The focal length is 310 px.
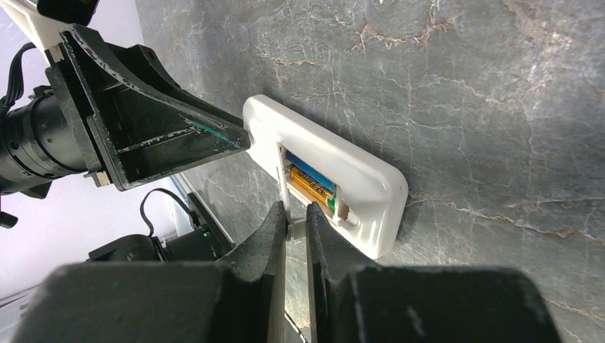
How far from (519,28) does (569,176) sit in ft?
0.148

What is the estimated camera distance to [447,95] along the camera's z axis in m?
0.111

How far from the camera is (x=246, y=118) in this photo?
0.209 metres

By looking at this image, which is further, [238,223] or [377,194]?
[238,223]

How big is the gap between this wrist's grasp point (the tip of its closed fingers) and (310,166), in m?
0.029

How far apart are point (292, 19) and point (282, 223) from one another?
11.6 centimetres

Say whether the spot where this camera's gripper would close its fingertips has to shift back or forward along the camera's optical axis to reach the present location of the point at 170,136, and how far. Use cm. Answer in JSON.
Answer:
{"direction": "forward", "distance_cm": 4.6}

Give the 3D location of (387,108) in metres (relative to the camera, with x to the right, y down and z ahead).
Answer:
(0.038, -0.028, 0.135)

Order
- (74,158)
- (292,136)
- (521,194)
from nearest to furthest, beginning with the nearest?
(521,194) < (292,136) < (74,158)

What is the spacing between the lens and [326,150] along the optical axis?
153 mm

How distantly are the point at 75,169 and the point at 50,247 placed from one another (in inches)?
21.36

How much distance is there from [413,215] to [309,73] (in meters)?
0.092

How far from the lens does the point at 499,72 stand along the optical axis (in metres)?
0.095

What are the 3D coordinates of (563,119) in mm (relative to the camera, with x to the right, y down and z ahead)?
(74, -15, 86)

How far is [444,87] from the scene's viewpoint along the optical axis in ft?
0.364

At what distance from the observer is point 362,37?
134 mm

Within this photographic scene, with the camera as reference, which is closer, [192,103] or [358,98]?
[358,98]

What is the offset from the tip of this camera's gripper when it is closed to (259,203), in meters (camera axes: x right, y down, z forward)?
(-0.037, 0.012, 0.138)

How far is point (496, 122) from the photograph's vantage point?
0.329ft

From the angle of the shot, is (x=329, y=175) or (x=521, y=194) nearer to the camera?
(x=521, y=194)

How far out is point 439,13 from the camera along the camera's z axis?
0.344 feet

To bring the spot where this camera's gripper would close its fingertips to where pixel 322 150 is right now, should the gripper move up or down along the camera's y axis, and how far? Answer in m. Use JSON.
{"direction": "up", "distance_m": 0.028}

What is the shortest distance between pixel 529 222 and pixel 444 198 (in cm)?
3.0

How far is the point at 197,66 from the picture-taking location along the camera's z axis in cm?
31.3

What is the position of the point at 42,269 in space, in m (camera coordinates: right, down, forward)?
(-0.526, 0.197, 0.621)

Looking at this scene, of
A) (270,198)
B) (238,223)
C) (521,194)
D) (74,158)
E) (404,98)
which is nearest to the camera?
(521,194)

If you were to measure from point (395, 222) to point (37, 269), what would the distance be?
30.04 inches
